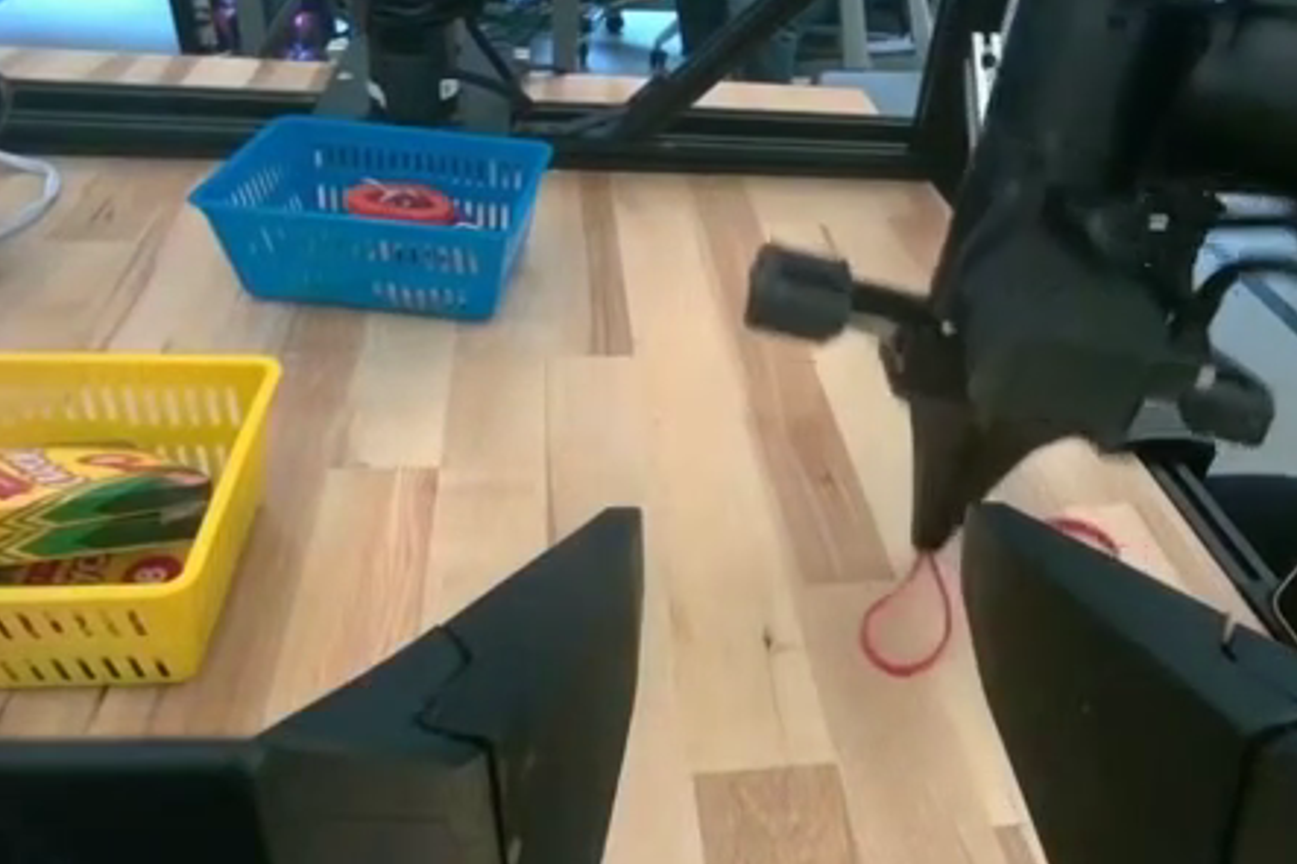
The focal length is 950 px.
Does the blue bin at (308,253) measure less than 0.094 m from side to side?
no
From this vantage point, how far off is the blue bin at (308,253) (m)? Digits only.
0.454
